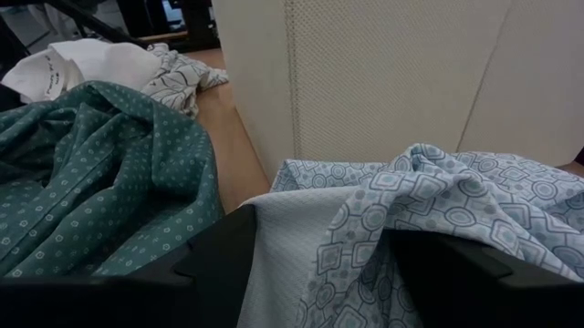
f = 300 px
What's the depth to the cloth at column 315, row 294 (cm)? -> Approximately 8.1 centimetres
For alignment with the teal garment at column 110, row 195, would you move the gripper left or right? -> Left
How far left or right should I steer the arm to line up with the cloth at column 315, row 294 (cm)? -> Left: 0.5 centimetres
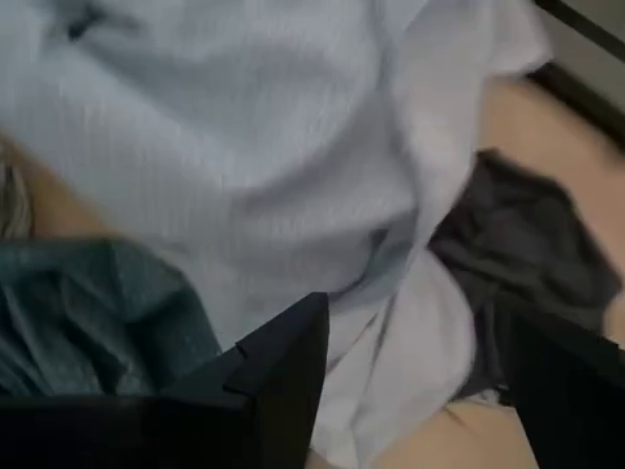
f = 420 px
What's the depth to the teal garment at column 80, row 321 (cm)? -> Approximately 27.3 centimetres
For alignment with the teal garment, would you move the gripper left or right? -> Left
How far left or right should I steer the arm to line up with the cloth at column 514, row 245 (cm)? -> Right: 10.6 centimetres
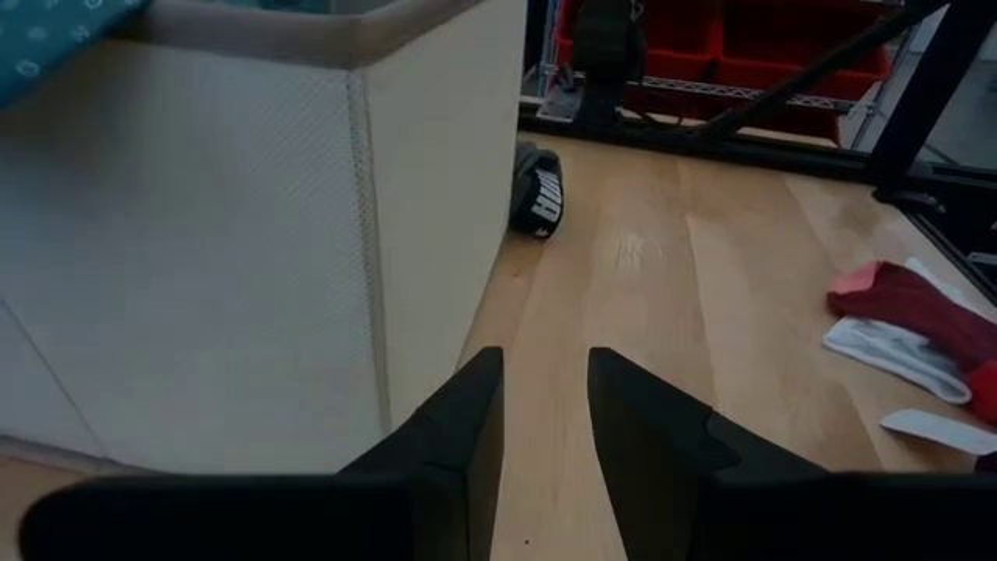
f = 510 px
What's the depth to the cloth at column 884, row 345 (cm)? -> Approximately 34.1 centimetres
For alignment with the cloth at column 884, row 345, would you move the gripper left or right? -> Right
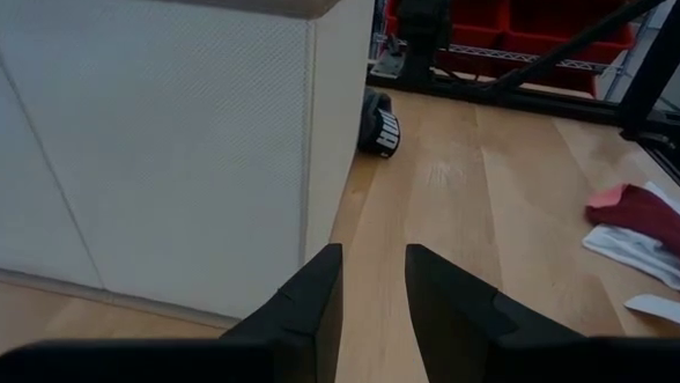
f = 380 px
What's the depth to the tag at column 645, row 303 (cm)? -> Approximately 29.1 centimetres
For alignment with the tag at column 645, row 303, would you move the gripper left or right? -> Right
